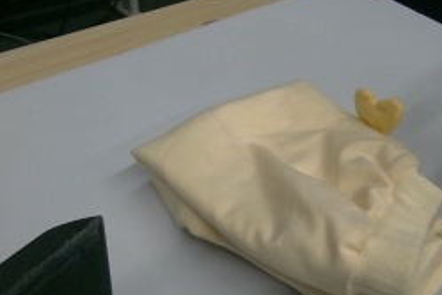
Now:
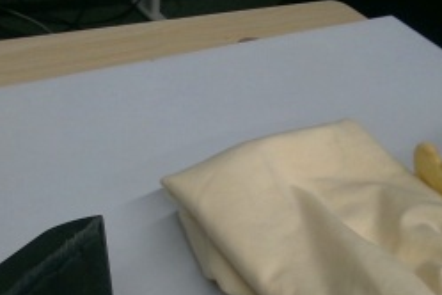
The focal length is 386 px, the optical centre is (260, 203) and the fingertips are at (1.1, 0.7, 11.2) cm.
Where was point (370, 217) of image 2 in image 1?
[317, 159]
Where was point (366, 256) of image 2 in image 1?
[302, 186]
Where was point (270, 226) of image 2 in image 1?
[226, 176]
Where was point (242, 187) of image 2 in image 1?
[200, 148]
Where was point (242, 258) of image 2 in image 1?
[201, 203]
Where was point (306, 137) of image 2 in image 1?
[258, 100]
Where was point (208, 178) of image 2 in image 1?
[170, 144]
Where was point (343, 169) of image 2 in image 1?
[294, 123]
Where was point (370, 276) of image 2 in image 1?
[303, 200]
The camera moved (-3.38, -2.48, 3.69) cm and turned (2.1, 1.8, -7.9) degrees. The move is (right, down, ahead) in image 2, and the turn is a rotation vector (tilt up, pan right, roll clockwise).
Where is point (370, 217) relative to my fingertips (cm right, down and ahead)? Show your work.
Match in image 1: (317, 159)
Lens distortion: small
Without the rotation = (317, 159) rotated by (-2.1, -1.8, 7.9) degrees = (309, 181)
Parallax in x = 309 - 370 = -61 px
Pixels from centre = 309 - 260 = 49 px
Depth = (focal length * move right - pixels from centre * move ahead) / parallax = (386 * (-3.38) - 49 * 3.69) / (-61) = (-1304.68 - 180.81) / (-61) = -1485.49 / (-61) = 24.4 cm
Right of the camera = (x - centre x) * depth / focal length = (370 - 260) * 24.4 / 386 = 7.0 cm
Down from the camera = (y - centre y) * depth / focal length = (217 - 203) * 24.4 / 386 = 0.9 cm
From the fingertips = (right, down, depth) - fingertips = (7.0, 0.9, 24.4) - (1.1, 0.7, 11.2) = (5.9, 0.2, 13.2) cm
Between the fingers? no
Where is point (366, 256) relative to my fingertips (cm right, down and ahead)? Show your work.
Match in image 1: (302, 186)
Lens distortion: small
Without the rotation = (302, 186) rotated by (-2.1, -1.8, 7.9) degrees = (291, 205)
Parallax in x = 291 - 366 = -75 px
Pixels from centre = 291 - 260 = 31 px
Depth = (focal length * move right - pixels from centre * move ahead) / parallax = (386 * (-3.38) - 31 * 3.69) / (-75) = (-1304.68 - 114.39) / (-75) = -1419.07 / (-75) = 18.9 cm
Right of the camera = (x - centre x) * depth / focal length = (366 - 260) * 18.9 / 386 = 5.2 cm
Down from the camera = (y - centre y) * depth / focal length = (256 - 203) * 18.9 / 386 = 2.6 cm
From the fingertips = (right, down, depth) - fingertips = (5.2, 2.6, 18.9) - (1.1, 0.7, 11.2) = (4.1, 1.9, 7.7) cm
Between the fingers? no
